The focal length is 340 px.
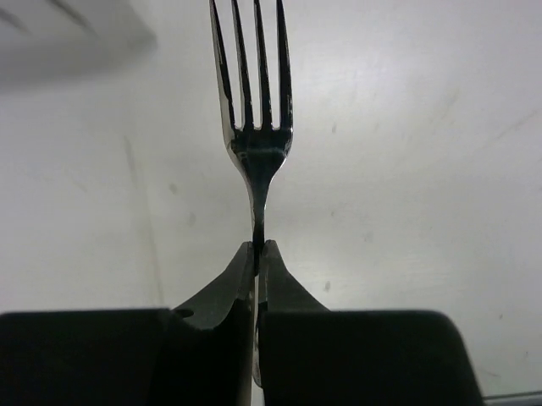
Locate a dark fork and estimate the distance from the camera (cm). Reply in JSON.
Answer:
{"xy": [260, 150], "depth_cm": 13.2}

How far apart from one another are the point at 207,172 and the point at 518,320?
278mm

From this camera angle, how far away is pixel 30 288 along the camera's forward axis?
0.250m

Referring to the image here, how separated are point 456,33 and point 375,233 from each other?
5.96 inches

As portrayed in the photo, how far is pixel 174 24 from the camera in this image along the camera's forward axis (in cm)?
22.0

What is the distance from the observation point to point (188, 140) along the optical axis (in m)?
0.235

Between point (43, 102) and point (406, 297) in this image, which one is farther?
point (406, 297)

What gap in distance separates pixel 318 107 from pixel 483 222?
0.156 meters

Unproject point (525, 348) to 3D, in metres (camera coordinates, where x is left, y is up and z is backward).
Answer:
(-0.213, -0.121, -0.278)

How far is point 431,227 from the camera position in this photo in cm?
25.5

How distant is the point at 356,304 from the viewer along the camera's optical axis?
264mm

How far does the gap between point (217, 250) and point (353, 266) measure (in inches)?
4.13

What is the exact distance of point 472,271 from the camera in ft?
0.863

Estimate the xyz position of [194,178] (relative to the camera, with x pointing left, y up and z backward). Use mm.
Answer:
(56, 19, -240)

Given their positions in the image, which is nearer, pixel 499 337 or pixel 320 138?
pixel 320 138

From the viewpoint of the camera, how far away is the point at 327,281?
26.0 centimetres

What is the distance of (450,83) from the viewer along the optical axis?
235 millimetres

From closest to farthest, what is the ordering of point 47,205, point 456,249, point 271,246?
point 271,246
point 47,205
point 456,249
